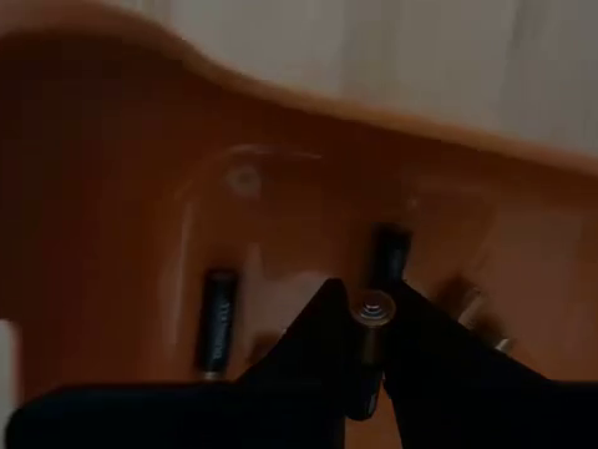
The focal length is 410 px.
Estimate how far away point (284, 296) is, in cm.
13.1
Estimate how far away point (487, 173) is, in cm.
12.4
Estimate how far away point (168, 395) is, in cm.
3.5
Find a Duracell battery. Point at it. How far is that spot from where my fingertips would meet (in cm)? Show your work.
Where the fingertips would meet: at (361, 298), depth ≈ 11.0 cm
Duracell battery: at (219, 282), depth ≈ 12.5 cm
Ahead = object depth - fingertip depth = 12.5 - 11.0 = 1.5 cm
Right of the fingertips ≈ -4.2 cm
Down from the fingertips ≈ -0.2 cm
Total distance = sqrt(ahead^2 + right^2 + down^2) = sqrt(1.5^2 + (-4.2)^2 + (-0.2)^2) = 4.5 cm
